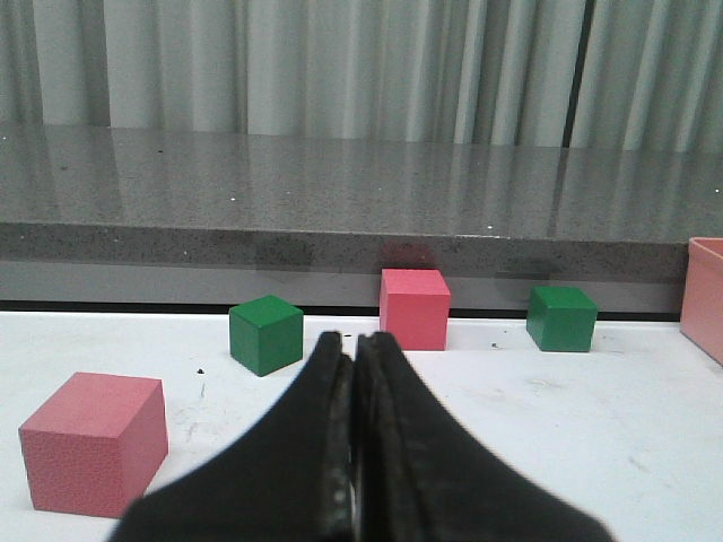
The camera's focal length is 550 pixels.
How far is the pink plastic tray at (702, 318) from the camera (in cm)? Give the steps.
Physical size: about 11.4 cm
Edges: (702, 237), (702, 348)
Size in the image = 348 - 237 = 111 px
Depth = focal length * physical size / size in the image = 550 * 11.4 / 111 = 56.5 cm
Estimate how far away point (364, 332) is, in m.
0.56
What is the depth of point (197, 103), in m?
1.14
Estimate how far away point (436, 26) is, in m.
1.11
